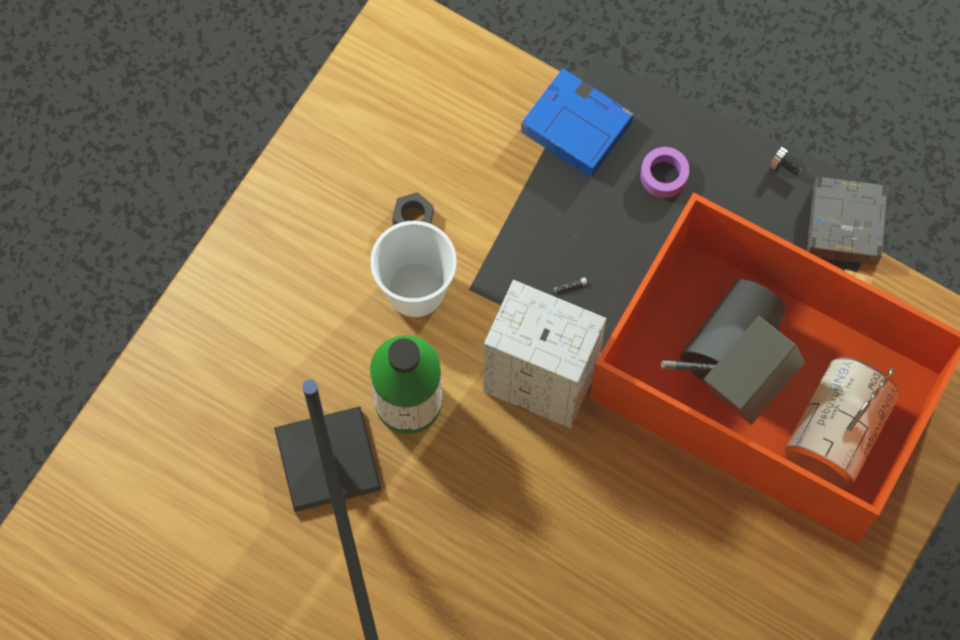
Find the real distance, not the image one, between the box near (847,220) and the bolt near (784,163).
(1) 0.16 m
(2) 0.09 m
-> (2) 0.09 m
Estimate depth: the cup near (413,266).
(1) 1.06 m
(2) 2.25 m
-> (2) 2.25 m
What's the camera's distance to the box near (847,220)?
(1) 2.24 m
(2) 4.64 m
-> (1) 2.24 m
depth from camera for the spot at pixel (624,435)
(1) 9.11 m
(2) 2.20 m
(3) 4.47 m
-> (2) 2.20 m
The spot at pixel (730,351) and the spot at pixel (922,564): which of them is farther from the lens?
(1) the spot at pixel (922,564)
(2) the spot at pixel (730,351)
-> (1) the spot at pixel (922,564)
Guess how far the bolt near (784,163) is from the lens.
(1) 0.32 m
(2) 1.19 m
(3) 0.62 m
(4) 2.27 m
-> (4) 2.27 m
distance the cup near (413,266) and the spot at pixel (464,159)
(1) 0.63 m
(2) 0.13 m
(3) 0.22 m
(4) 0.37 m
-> (2) 0.13 m
